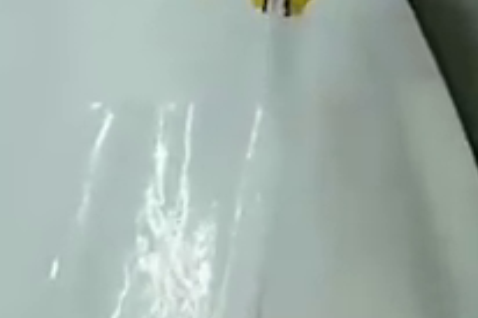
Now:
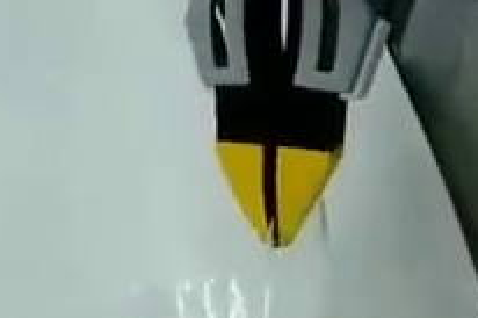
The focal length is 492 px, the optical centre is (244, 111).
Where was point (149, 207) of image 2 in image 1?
[97, 77]
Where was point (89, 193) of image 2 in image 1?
[32, 68]
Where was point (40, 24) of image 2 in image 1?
out of view
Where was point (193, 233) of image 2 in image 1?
[145, 102]
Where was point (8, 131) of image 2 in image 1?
out of view
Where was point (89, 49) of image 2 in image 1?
out of view
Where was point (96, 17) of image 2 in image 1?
out of view
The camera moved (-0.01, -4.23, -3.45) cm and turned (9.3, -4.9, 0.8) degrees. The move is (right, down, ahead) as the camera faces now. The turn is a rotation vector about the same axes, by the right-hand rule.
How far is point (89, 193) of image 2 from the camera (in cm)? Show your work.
In image 1: (32, 68)
Lens distortion: too large to triangulate
Depth by eye ≈ 39.8 cm
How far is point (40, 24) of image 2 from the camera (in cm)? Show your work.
In image 1: out of view, so can't triangulate
Depth by eye ≈ 60.8 cm
